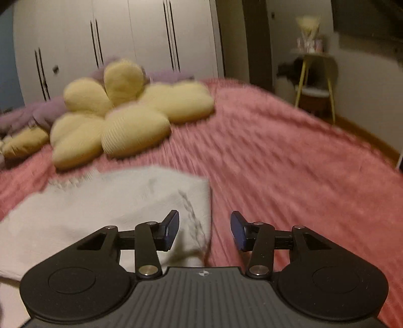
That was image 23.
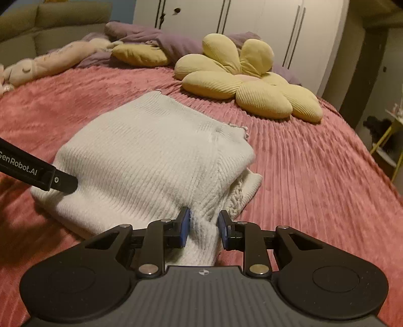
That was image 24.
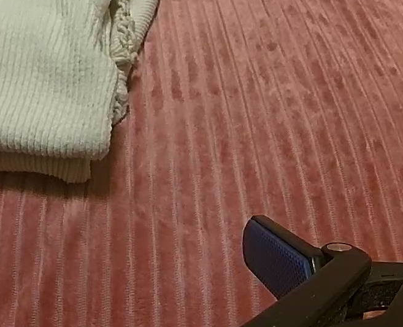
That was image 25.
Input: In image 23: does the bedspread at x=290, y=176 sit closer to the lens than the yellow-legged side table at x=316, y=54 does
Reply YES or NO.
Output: YES
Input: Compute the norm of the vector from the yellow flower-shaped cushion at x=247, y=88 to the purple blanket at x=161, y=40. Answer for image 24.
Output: 1.8 ft or so.
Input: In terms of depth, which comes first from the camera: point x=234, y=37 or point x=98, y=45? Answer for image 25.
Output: That would be point x=98, y=45.
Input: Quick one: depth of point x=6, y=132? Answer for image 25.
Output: Maybe 0.7 ft.
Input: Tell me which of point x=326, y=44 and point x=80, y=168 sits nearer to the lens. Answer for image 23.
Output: Point x=80, y=168 is in front.
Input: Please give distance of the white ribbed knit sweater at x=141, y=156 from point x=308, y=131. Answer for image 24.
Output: Around 1.3 ft.
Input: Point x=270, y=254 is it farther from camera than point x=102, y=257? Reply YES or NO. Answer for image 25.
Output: NO
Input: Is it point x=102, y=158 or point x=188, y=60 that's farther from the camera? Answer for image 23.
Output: Point x=188, y=60 is deeper.
